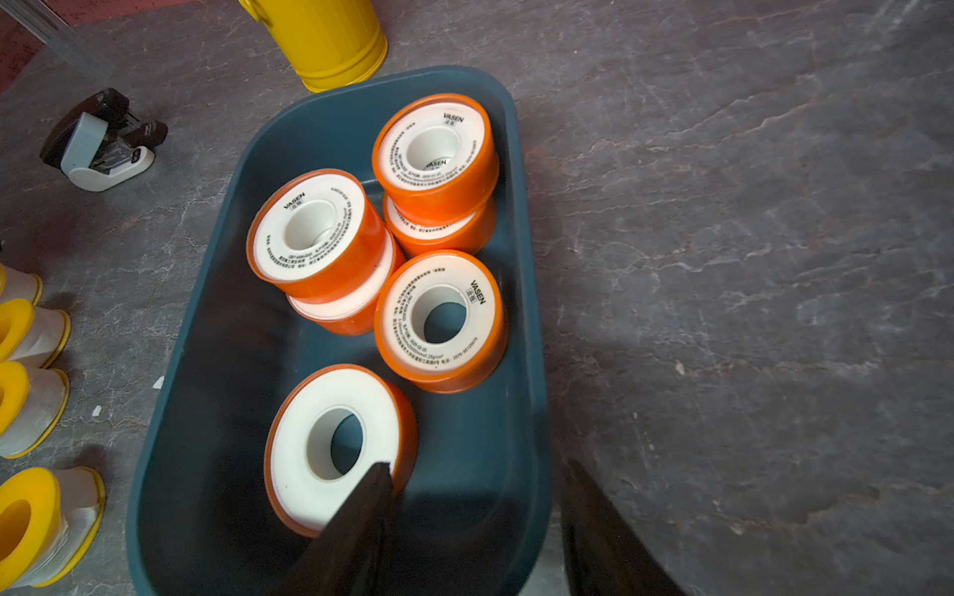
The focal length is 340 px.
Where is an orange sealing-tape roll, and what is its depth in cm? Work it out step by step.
Position in the image: (425, 154)
Opposite edges: (406, 107), (475, 210)
Size in pixels = sqrt((475 - 406)^2 + (210 - 107)^2) = 124 px
True size ≈ 7.7 cm
Distance = focal length * true size / size in pixels = 340 * 7.7 / 124 = 21.1 cm
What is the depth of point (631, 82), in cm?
24.8
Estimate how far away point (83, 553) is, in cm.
19.2
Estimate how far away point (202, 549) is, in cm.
13.6
